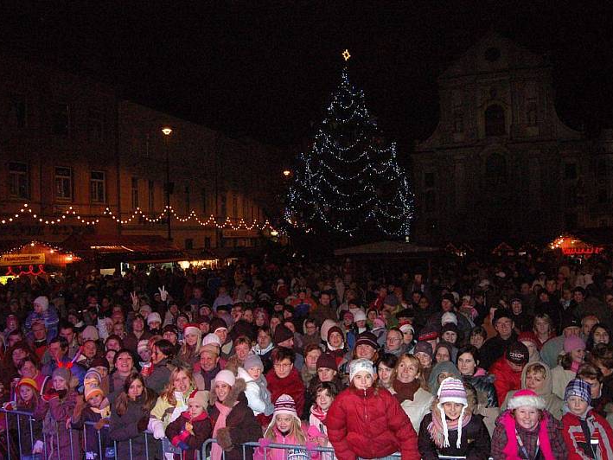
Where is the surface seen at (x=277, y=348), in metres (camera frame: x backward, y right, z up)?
(-7.05, -0.33, -1.37)

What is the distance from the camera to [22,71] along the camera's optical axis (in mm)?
26926

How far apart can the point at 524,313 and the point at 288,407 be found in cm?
744

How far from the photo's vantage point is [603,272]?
58.4 feet

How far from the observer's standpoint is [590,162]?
55306 millimetres

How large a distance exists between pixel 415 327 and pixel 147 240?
1943 centimetres

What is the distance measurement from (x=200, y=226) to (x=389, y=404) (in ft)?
117

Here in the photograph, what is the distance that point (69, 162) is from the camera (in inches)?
1164

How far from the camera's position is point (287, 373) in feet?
22.5

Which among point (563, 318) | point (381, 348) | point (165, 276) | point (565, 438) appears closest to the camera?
point (565, 438)

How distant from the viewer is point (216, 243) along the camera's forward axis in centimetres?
4214

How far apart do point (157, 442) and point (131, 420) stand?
52 centimetres

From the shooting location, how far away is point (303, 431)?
569 cm

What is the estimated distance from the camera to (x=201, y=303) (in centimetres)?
1462

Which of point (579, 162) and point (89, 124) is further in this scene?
point (579, 162)

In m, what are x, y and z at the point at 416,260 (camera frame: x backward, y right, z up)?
(-25.94, 4.69, -1.31)

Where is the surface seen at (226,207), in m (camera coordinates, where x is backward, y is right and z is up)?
(-43.87, -5.69, 1.58)

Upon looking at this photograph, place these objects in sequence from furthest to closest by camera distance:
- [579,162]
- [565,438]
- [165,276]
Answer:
1. [579,162]
2. [165,276]
3. [565,438]

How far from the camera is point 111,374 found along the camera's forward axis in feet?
25.6

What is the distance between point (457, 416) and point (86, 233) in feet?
84.4

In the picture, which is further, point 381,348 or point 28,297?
point 28,297

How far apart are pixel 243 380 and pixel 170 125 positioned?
32189 mm

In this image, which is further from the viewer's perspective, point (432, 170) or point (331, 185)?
point (432, 170)
